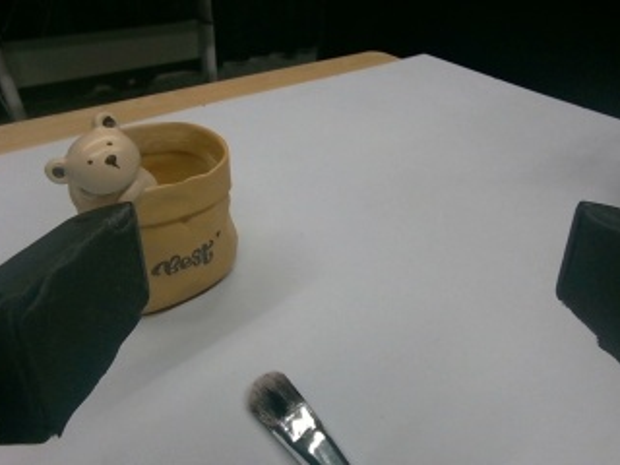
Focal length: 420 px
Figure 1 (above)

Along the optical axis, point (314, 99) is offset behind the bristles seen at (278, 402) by 11.6 inches.
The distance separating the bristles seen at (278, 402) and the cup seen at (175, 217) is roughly 3.8 inches.
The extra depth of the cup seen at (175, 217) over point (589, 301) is 4.8 inches.
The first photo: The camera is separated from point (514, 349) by 9.0 inches.
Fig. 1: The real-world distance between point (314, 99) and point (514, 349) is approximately 14.0 inches.
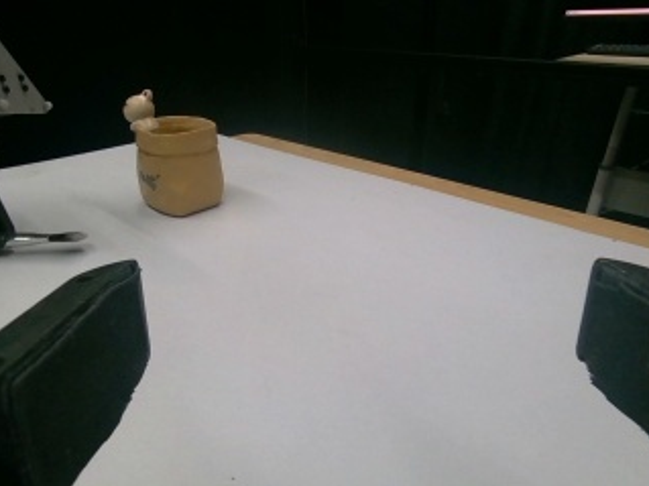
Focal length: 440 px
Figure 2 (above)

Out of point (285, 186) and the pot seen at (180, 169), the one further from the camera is point (285, 186).
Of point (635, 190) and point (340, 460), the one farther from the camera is point (635, 190).
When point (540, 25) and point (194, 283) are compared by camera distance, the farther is point (540, 25).
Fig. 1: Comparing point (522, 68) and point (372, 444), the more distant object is point (522, 68).
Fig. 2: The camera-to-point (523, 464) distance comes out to 7.3 inches.
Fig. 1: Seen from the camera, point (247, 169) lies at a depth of 13.9 inches.
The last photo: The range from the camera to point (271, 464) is 7.2 inches.
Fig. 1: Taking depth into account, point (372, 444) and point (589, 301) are 5.3 inches apart.
